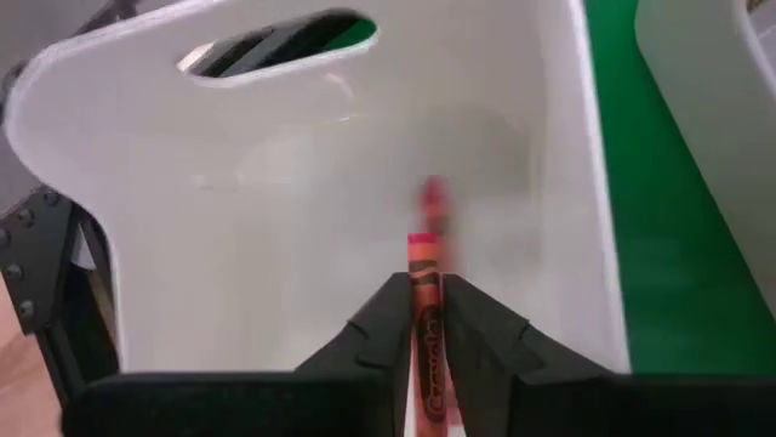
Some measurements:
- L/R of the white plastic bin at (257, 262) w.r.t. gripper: left
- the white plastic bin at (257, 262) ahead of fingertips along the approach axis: 5 cm
